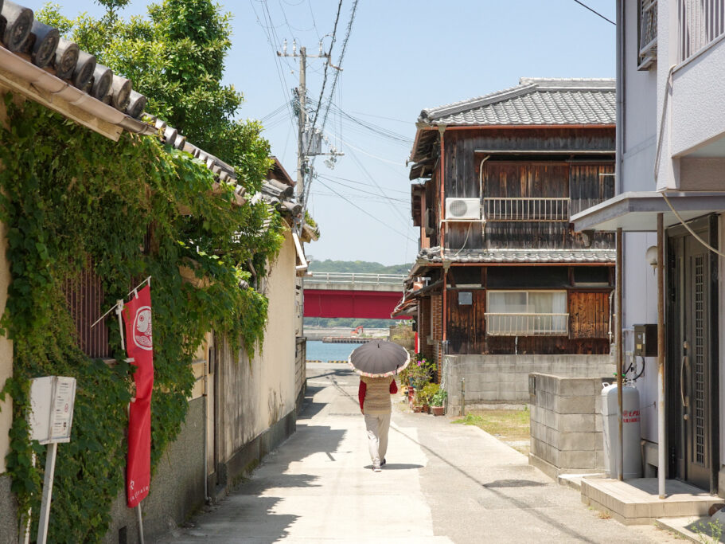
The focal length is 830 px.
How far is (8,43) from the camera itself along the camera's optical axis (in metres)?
4.34

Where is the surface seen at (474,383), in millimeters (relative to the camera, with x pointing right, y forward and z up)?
(3189, 23609, -3165)

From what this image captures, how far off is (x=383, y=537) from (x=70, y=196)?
4.83 meters

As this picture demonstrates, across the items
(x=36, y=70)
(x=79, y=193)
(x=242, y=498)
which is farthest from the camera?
(x=242, y=498)

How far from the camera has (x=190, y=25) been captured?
12730 millimetres

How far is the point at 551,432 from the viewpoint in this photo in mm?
12472

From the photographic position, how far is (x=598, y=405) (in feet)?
39.4

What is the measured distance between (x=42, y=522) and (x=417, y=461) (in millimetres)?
10508

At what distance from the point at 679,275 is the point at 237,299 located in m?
5.97

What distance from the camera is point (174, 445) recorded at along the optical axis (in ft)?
30.0

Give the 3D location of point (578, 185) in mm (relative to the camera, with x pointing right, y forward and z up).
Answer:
(6374, 24418, 2554)

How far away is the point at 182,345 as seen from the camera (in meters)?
9.13

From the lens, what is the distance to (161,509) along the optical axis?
8.62 m

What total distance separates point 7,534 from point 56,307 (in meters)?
1.57

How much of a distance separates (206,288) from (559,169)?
16905 millimetres

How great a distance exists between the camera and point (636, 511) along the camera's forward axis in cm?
896

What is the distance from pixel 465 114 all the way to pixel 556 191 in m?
3.56

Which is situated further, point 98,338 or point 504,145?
point 504,145

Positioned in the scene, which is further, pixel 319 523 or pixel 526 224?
pixel 526 224

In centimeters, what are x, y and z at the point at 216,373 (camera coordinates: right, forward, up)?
(-202, 1153, -141)

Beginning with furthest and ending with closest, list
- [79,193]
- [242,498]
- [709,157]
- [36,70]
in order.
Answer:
1. [242,498]
2. [709,157]
3. [79,193]
4. [36,70]

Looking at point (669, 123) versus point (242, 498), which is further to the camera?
point (242, 498)

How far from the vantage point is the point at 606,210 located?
953 centimetres
